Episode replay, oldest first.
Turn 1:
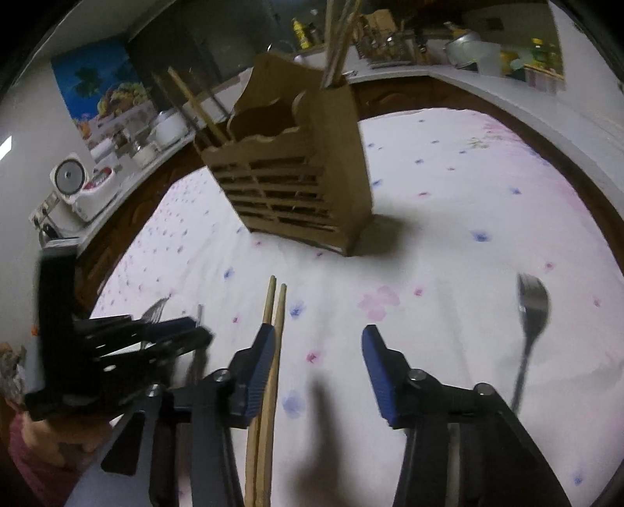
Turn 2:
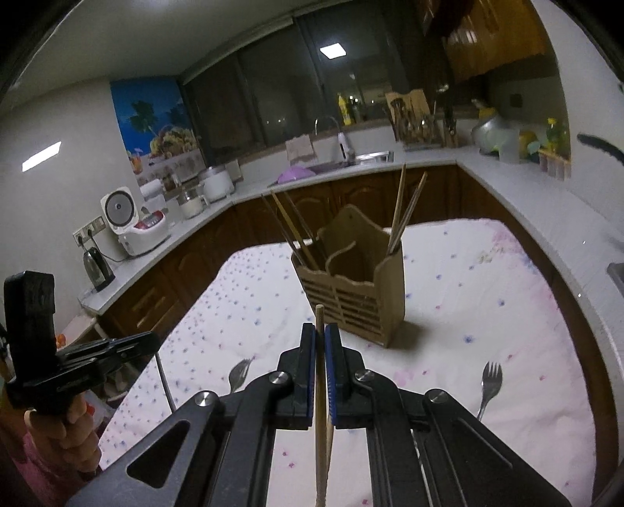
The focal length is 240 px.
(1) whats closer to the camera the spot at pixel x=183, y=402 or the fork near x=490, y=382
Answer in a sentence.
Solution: The nearer to the camera, of the spot at pixel x=183, y=402 and the fork near x=490, y=382, is the fork near x=490, y=382.
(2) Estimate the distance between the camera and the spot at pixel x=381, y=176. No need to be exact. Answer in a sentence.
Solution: The z-distance from the camera to the spot at pixel x=381, y=176 is 1185 millimeters.
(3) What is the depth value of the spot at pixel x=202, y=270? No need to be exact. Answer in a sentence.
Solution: The estimated depth of the spot at pixel x=202, y=270 from the camera is 1297 millimeters.
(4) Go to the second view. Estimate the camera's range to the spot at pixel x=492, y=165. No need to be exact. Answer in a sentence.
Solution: The spot at pixel x=492, y=165 sits 761 millimeters from the camera.
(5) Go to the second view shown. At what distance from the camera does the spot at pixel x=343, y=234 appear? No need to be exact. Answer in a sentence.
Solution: The depth of the spot at pixel x=343, y=234 is 347 millimeters.
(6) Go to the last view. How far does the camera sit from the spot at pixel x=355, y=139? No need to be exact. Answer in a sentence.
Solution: Looking through the camera, the spot at pixel x=355, y=139 is about 1566 millimeters away.
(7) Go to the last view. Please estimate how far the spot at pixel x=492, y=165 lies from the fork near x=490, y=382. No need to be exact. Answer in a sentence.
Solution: The straight-line distance between the spot at pixel x=492, y=165 and the fork near x=490, y=382 is 967 millimeters.
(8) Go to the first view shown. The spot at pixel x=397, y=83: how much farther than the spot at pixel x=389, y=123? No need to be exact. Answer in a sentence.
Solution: Seen from the camera, the spot at pixel x=397, y=83 lies further off than the spot at pixel x=389, y=123 by about 443 millimeters.
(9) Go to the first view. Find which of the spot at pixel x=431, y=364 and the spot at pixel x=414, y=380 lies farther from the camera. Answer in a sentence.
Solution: Measured from the camera, the farther of the spot at pixel x=431, y=364 and the spot at pixel x=414, y=380 is the spot at pixel x=431, y=364.
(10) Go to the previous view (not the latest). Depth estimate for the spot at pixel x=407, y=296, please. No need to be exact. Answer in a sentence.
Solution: The distance from the camera to the spot at pixel x=407, y=296 is 165 millimeters.
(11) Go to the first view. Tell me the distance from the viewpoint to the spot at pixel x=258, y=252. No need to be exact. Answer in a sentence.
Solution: The z-distance from the camera to the spot at pixel x=258, y=252 is 249 millimeters.
